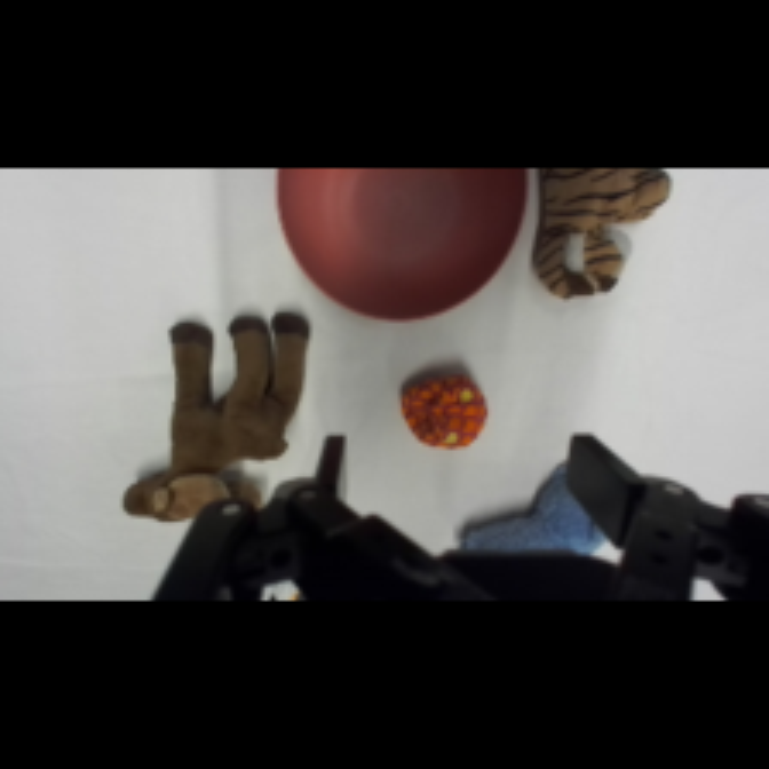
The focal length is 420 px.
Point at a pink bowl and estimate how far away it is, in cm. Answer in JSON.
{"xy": [389, 245], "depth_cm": 35.1}
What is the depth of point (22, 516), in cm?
44.4
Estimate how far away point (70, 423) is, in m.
0.409
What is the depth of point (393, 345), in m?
0.388
